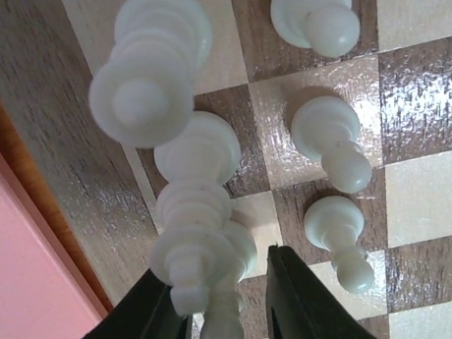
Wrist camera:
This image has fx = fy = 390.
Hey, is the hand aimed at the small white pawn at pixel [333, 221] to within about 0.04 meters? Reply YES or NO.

YES

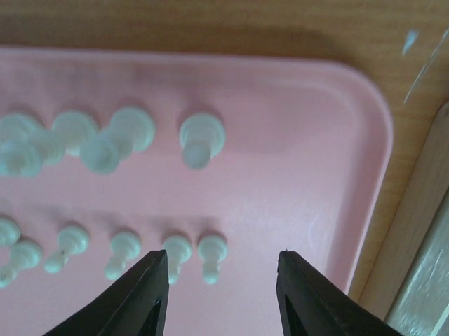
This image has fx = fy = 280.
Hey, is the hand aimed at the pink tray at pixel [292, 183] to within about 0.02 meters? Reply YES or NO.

NO

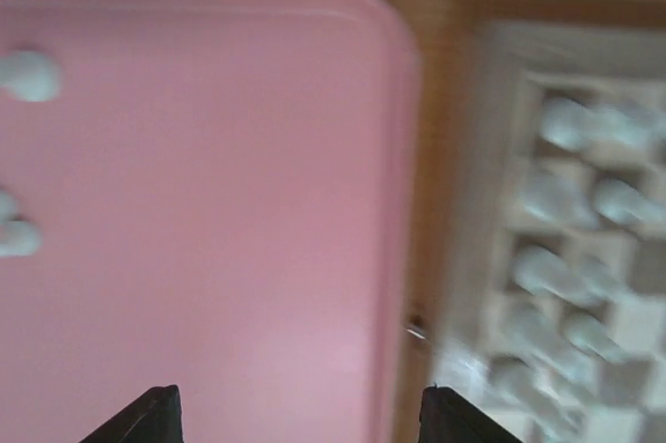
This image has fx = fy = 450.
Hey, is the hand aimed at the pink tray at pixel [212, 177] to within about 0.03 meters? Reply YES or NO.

NO

